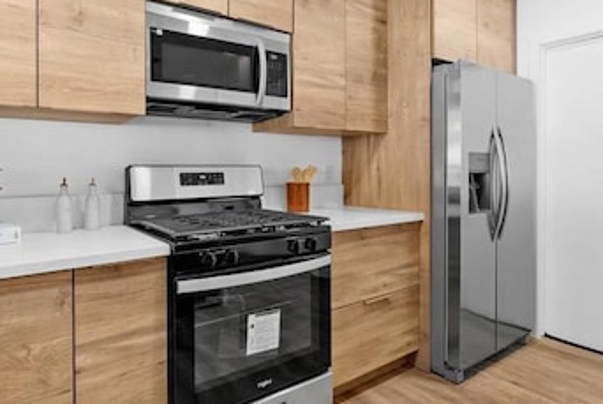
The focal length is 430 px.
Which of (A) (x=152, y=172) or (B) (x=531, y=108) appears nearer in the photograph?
(A) (x=152, y=172)

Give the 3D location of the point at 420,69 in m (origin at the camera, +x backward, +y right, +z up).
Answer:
(-2.49, 0.68, 0.78)

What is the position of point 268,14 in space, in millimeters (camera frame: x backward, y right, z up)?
(-2044, -170, 934)

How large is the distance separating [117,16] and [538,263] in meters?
3.03

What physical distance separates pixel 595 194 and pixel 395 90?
1.45 m

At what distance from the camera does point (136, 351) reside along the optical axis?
145 cm

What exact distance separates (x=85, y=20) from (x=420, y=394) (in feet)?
7.76

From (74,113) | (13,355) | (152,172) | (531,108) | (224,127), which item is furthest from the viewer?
(531,108)

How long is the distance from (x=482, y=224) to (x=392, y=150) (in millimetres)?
667

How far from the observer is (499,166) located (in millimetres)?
2649

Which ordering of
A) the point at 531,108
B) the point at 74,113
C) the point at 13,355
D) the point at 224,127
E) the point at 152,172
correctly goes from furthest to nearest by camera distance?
the point at 531,108
the point at 224,127
the point at 152,172
the point at 74,113
the point at 13,355

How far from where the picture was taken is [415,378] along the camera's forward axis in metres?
2.54

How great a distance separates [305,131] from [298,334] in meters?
1.20

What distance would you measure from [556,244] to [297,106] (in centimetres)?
209

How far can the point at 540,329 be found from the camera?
10.4 ft

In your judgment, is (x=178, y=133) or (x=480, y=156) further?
(x=480, y=156)

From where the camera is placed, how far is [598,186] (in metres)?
2.85

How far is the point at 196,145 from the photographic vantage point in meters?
2.21

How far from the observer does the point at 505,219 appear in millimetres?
2734

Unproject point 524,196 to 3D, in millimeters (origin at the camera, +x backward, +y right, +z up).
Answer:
(-2912, 1437, 51)

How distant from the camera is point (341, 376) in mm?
2187

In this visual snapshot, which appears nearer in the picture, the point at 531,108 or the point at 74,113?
the point at 74,113

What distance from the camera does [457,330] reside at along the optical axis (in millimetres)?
2467
